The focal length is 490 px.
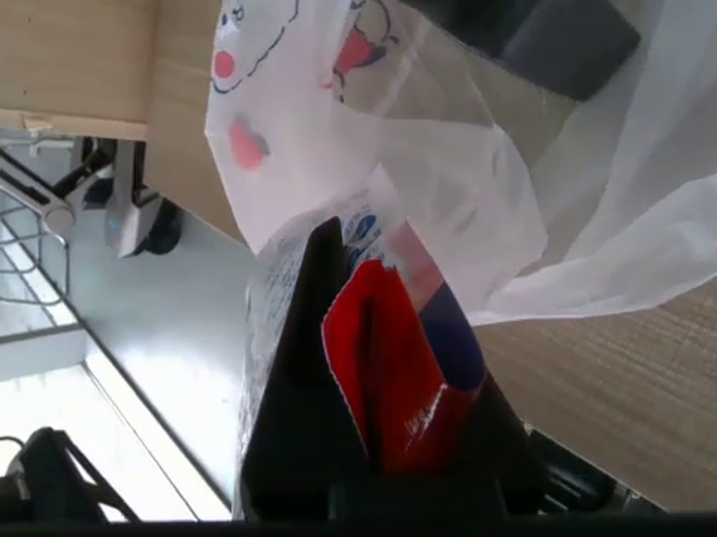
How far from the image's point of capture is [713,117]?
0.191 m

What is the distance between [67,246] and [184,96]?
2.644m

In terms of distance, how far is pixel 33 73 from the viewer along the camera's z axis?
0.426m

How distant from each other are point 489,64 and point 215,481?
1917 mm

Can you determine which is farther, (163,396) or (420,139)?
(163,396)

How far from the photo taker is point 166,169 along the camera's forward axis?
48.1cm

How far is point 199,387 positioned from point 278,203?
1773 millimetres

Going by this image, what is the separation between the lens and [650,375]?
0.755 feet

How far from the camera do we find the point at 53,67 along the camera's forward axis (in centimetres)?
43.5

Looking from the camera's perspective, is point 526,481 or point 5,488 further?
point 5,488

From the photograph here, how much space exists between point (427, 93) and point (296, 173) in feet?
0.295

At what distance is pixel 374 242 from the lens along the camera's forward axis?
103mm

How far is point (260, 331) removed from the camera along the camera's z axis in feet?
0.428

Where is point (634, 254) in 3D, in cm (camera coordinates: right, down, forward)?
(9.7, -0.5, 18.1)

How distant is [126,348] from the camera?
2250 millimetres

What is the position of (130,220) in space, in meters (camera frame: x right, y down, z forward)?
(-0.790, -0.169, 1.632)

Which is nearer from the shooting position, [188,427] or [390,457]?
[390,457]

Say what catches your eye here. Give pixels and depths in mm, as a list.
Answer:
- bag (436, 134): 275 mm
